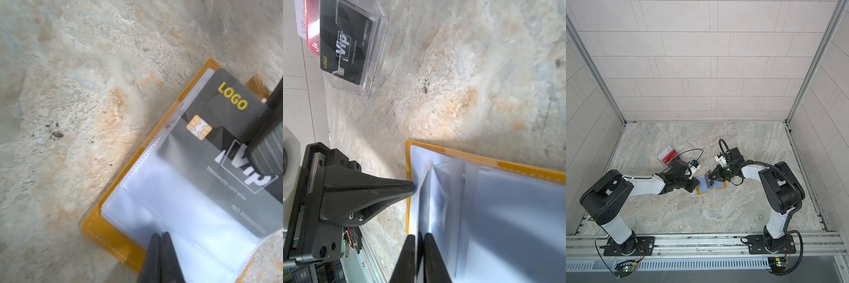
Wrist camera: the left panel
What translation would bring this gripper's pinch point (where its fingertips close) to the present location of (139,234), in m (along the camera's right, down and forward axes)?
(-0.011, -0.004, 0.002)

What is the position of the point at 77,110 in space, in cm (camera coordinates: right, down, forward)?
(-4.1, -1.8, 10.9)

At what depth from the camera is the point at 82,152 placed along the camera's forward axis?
10.4 cm

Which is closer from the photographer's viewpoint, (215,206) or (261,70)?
(215,206)

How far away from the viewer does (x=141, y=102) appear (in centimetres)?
12.0

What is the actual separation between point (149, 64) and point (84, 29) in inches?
1.99

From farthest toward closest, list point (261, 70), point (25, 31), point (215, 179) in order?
point (261, 70) > point (25, 31) > point (215, 179)

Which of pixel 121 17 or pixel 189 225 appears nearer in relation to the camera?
pixel 189 225

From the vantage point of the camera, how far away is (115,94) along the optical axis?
117 millimetres

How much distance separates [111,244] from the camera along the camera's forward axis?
0.304ft

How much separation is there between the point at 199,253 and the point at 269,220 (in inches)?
1.73

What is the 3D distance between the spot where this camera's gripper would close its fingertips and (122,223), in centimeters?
2.4

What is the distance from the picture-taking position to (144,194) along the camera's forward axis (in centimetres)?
9.5

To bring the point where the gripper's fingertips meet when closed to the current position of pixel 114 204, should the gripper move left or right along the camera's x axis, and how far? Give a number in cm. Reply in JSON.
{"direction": "left", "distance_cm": 2.6}

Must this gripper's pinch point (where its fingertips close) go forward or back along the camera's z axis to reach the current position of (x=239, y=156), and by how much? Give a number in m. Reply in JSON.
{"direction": "back", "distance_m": 0.018}

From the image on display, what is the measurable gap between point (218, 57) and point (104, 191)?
15.0 cm

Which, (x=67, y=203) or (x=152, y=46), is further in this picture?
(x=152, y=46)

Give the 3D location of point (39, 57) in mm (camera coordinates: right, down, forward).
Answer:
(-64, -49, 112)

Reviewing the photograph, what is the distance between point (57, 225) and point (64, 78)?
0.09 meters

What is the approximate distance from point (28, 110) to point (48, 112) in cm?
1.0

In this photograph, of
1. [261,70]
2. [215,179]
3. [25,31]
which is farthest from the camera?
[261,70]

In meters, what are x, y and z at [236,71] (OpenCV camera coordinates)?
(0.093, -0.064, 0.149)

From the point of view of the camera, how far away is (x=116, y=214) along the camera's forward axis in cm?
9.4

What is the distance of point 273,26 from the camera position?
17.9 centimetres

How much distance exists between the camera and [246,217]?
0.08 meters

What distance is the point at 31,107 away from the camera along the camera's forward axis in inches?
4.11
